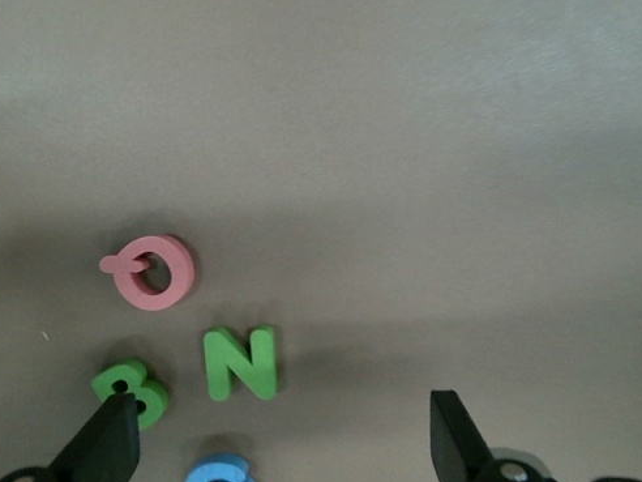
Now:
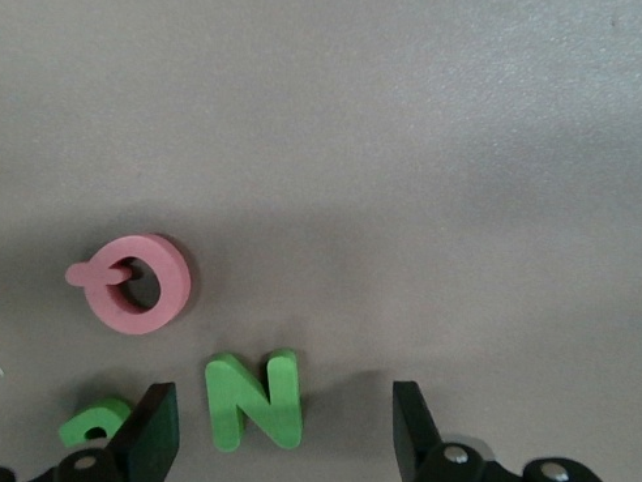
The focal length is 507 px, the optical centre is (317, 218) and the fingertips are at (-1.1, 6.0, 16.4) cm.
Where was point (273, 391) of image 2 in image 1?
[255, 356]
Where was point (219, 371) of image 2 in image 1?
[214, 340]
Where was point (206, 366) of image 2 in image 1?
[205, 335]
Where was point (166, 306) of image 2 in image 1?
[175, 290]
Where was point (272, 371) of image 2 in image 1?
[254, 341]
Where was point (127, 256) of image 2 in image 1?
[146, 251]
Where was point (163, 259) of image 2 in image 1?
[174, 254]
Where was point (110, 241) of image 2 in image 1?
[133, 239]
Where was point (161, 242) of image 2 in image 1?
[172, 241]
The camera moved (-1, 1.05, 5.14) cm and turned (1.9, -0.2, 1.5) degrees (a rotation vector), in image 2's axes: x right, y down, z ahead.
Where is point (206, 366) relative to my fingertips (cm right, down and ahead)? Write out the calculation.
Same point in image 1: (205, 335)
Lens distortion: small, but the parallax is too slight for a reliable depth
Depth by eye ≈ 16.2 cm
Right of the camera = (x − centre x) × depth / focal length = (206 − 317) × 16.2 / 507 = -3.5 cm
Down from the camera = (y − centre y) × depth / focal length = (366 − 218) × 16.2 / 507 = 4.7 cm
From the fingertips = (right, down, depth) − fingertips = (-3.5, 4.7, 16.2) − (-1.1, 6.0, 16.4) = (-2.4, -1.3, -0.2) cm
Between the fingers? maybe
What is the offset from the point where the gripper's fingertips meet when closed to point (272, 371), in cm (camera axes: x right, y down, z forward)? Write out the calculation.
Same point in image 1: (254, 341)
Lens distortion: small
Without the rotation = (254, 341) rotated by (-1.9, 0.2, -1.5) degrees = (259, 361)
Parallax in x = 259 − 272 = -13 px
Pixels from centre = 259 − 317 = -58 px
Depth = (focal length × move right − pixels from centre × move ahead) / parallax = (507 × (-1) − (-58) × 5.14) / (-13) = (-507 − (-298.12)) / (-13) = -208.88 / (-13) = 16.1 cm
Right of the camera = (x − centre x) × depth / focal length = (272 − 317) × 16.1 / 507 = -1.4 cm
Down from the camera = (y − centre y) × depth / focal length = (371 − 218) × 16.1 / 507 = 4.9 cm
From the fingertips = (right, down, depth) − fingertips = (-1.4, 4.9, 16.1) − (-1.1, 6.0, 16.4) = (-0.3, -1.1, -0.3) cm
Between the fingers? maybe
